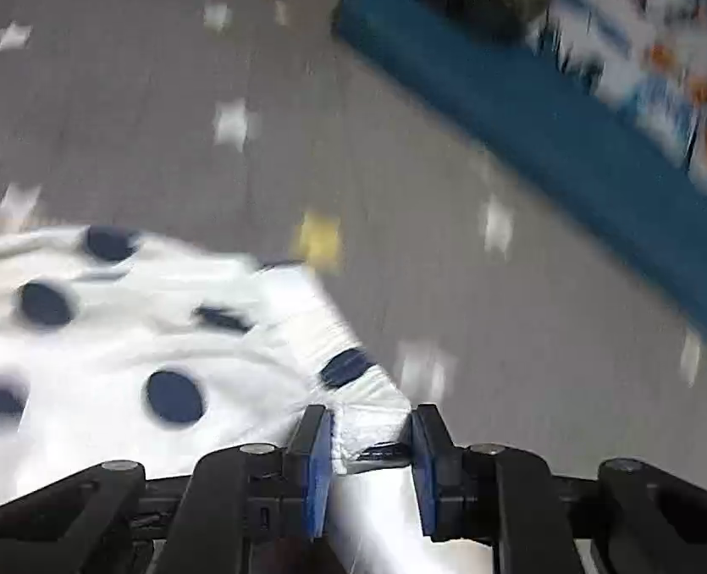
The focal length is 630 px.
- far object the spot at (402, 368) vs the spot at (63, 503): the spot at (402, 368)
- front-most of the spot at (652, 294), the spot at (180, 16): the spot at (652, 294)
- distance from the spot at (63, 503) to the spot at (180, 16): 33.2 centimetres
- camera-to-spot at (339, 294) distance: 24.3 centimetres
